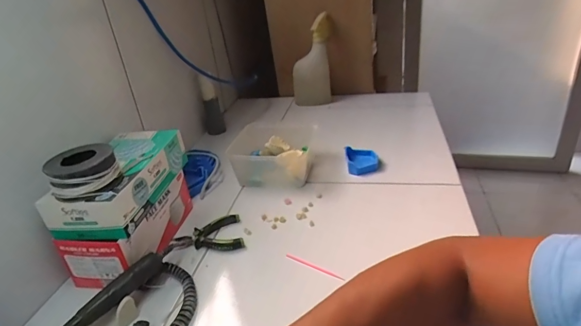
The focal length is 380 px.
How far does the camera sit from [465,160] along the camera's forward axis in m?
1.924

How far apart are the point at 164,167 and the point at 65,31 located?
0.248m

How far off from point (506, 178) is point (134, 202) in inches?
72.20

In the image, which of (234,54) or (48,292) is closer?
(48,292)

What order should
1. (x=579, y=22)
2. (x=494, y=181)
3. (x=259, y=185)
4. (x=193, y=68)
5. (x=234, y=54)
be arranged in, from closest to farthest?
(x=259, y=185)
(x=193, y=68)
(x=234, y=54)
(x=579, y=22)
(x=494, y=181)

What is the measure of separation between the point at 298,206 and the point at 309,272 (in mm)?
146

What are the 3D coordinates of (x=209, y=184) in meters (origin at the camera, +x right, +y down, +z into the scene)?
(-0.159, 0.043, 0.740)

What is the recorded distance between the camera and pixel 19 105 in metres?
0.572

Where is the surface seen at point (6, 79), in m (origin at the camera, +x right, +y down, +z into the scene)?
(-0.417, -0.123, 0.557)

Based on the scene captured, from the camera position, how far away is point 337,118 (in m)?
1.078

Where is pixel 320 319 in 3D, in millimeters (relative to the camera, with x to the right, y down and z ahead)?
(25, 128, 308)

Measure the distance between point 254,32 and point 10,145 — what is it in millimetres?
638

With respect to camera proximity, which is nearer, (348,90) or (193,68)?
(193,68)

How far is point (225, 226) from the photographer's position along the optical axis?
623mm

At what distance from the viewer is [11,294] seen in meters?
0.560

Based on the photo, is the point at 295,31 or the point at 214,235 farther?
the point at 295,31

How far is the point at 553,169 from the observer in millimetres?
1785

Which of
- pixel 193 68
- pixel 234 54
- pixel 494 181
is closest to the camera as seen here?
pixel 193 68

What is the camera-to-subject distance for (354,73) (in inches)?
41.57

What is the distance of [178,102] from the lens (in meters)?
0.834

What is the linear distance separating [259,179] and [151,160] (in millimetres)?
221

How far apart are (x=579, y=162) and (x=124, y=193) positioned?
203.9 centimetres

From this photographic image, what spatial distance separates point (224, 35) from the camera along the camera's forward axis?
1018mm
